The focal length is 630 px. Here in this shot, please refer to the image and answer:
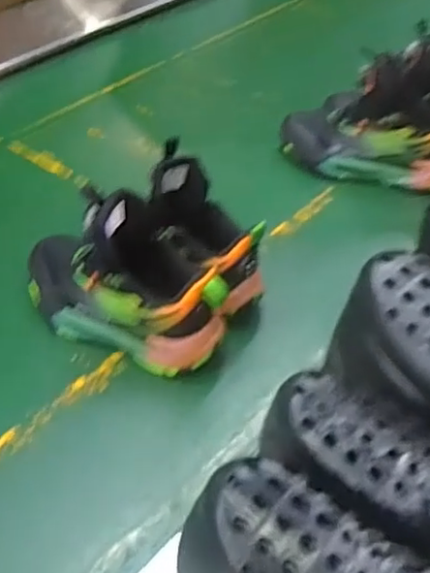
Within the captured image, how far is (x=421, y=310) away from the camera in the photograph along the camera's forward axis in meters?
0.481

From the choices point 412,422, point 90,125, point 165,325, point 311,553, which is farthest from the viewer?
point 90,125

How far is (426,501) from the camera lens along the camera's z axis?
1.242 feet

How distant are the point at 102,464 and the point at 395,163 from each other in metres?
0.519

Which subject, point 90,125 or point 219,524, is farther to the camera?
point 90,125

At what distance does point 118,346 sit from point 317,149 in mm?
418

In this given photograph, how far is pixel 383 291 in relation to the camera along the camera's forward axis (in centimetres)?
49.7

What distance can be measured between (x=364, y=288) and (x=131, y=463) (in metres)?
0.339

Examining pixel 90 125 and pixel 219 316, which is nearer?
pixel 219 316

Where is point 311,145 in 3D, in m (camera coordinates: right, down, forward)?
(0.131, -0.196, 0.880)

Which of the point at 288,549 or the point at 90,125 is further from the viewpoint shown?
the point at 90,125

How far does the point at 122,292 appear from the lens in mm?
603

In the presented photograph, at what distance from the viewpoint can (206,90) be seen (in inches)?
43.19

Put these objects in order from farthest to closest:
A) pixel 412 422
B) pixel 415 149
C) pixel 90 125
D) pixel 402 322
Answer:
pixel 90 125 > pixel 415 149 > pixel 402 322 > pixel 412 422

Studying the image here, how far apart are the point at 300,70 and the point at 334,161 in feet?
0.936

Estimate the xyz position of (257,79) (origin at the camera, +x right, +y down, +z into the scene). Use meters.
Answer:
(0.073, -0.363, 1.090)

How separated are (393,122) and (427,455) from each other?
20.65 inches

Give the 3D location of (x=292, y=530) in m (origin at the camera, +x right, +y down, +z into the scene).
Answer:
(0.041, 0.133, 0.372)

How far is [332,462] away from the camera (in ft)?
1.346

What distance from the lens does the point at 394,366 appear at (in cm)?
49.0

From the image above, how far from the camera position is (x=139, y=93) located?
1.080m

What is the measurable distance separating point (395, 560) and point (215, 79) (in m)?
0.905

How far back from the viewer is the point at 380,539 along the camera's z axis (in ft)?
1.197
